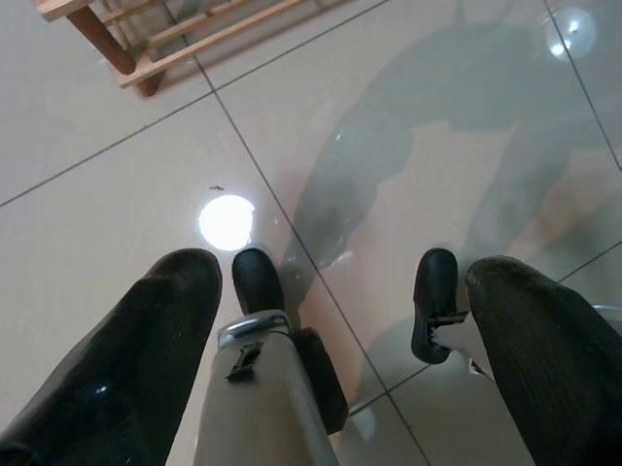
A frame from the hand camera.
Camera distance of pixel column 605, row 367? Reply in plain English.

Measured from the camera, pixel column 605, row 367 is 2.4 inches away.

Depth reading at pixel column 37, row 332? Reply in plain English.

Pixel column 37, row 332 has a depth from the camera of 23.8 inches.

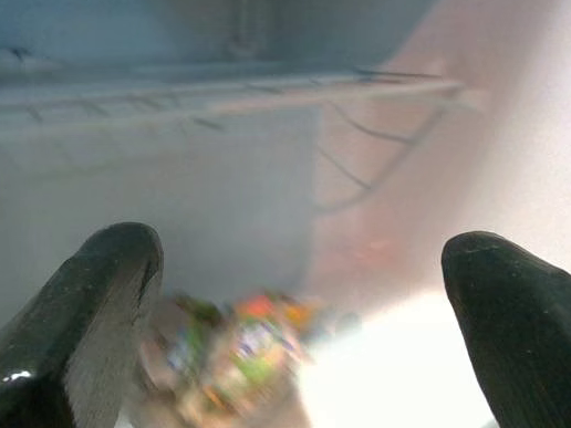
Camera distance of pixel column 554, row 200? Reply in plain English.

Measured from the camera, pixel column 554, row 200 is 12.2 inches away.

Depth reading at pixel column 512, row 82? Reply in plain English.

Pixel column 512, row 82 has a depth from the camera of 12.1 inches.

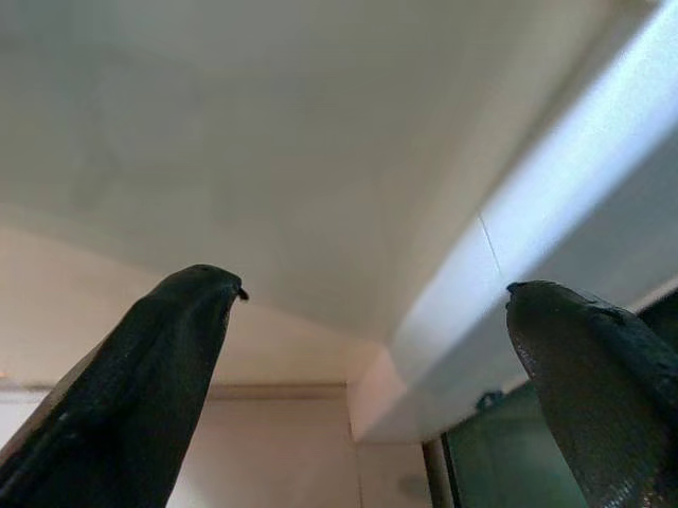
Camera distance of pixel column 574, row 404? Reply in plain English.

Measured from the camera, pixel column 574, row 404 is 3.0 inches away.

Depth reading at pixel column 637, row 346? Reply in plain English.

Pixel column 637, row 346 has a depth from the camera of 2.6 inches.

